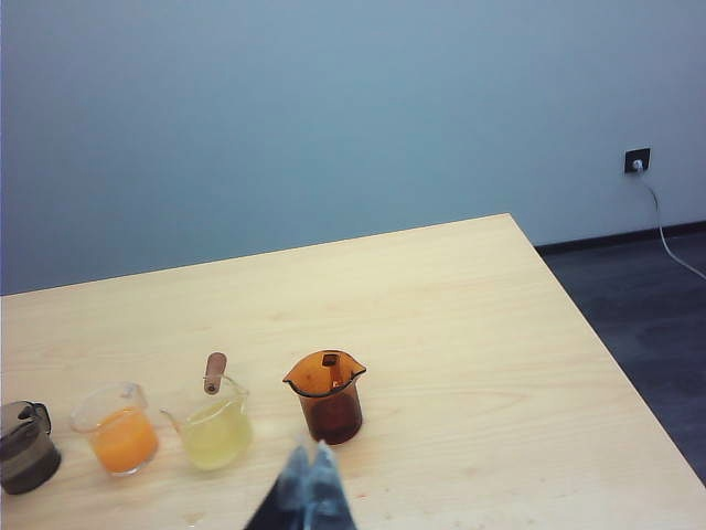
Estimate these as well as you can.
Which of these two is further from the camera: the point at <450, 60>, the point at <470, 285>?
A. the point at <470, 285> B. the point at <450, 60>
=> B.
Given the point at <227, 64> and the point at <600, 170>, return the one closer to the camera.
A. the point at <600, 170> B. the point at <227, 64>
=> B.
What's the distance to the point at <56, 139> from the camera position?
A. 1.0 m B. 1.7 m C. 0.6 m D. 0.3 m
=> B.
how far away is the point at <94, 199> from the camera in this shot
A. 0.9 m B. 1.3 m C. 1.9 m D. 0.6 m
=> C.
Estimate the distance between the camera and the point at <451, 55>.
A. 3.2 m B. 1.7 m C. 0.9 m
=> B.
